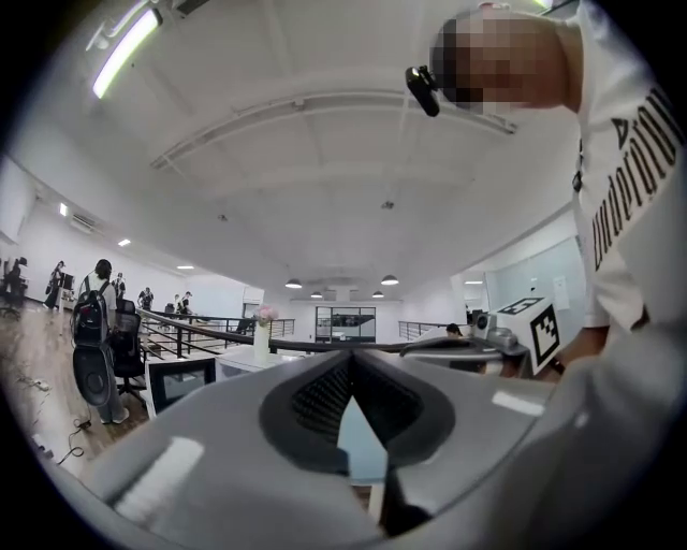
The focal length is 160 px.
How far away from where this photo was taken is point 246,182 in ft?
8.56

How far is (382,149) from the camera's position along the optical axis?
6.928ft

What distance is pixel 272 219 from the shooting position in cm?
380.2

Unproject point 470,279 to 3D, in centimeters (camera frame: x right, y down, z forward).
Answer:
(376.3, 21.4, 416.9)

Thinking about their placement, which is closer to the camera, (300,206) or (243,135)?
(243,135)

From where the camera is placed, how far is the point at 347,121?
1.71 m

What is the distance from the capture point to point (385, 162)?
2333 millimetres

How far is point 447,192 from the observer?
2.76 m

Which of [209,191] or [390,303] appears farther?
[390,303]

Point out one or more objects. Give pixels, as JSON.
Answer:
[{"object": "ceiling strip light", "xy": [127, 48]}]

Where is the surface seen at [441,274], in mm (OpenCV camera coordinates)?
(2573, 46, 3970)

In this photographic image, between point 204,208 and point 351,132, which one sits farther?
point 204,208

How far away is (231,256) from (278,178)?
105.48 inches

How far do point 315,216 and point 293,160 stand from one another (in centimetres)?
152.8

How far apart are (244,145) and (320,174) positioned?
4.460 ft

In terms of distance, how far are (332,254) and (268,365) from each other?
4.96 metres

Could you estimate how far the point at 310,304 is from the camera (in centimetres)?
836.4

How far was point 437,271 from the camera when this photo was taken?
4.16 meters
